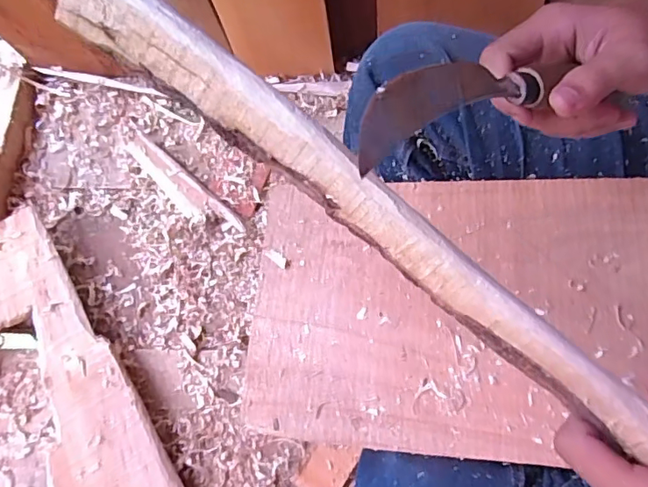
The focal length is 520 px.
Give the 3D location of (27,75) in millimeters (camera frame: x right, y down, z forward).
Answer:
(-362, -208, 664)

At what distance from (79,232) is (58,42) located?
0.219m

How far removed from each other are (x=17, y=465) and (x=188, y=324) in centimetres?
21.3

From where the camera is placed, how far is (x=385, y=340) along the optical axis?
0.384 metres

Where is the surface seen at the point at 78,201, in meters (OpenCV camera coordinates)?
(-0.289, -0.052, 0.645)

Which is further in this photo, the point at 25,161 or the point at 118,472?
the point at 25,161

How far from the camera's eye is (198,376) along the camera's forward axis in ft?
1.880

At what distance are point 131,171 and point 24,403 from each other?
271 mm

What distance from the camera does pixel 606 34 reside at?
24.7 cm

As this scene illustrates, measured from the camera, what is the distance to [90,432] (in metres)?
0.547

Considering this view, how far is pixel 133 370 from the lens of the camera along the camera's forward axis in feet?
1.917

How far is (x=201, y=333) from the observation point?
589mm

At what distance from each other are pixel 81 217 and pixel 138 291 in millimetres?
119

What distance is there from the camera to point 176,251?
0.612m

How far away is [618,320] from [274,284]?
0.838ft

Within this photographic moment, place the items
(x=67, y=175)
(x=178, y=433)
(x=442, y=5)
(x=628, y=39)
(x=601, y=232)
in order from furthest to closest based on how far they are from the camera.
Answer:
(x=67, y=175), (x=178, y=433), (x=442, y=5), (x=601, y=232), (x=628, y=39)

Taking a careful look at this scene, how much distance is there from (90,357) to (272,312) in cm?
24.9

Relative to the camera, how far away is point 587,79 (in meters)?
0.233

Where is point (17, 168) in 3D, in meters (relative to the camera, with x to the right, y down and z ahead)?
(-0.363, -0.091, 0.651)

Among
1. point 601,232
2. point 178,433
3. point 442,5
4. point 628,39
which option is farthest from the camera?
point 178,433

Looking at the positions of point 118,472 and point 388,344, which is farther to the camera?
point 118,472

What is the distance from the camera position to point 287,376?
1.306 feet

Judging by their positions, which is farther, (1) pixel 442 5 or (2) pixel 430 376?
(1) pixel 442 5
